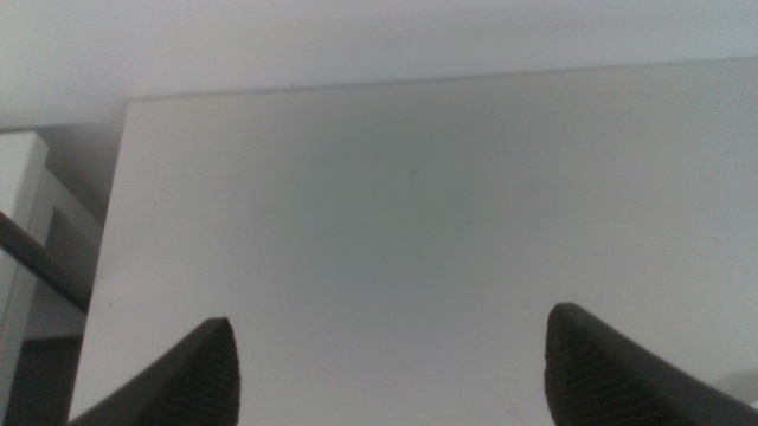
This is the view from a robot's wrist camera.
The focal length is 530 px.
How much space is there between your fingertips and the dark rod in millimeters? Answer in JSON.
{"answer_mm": 369}
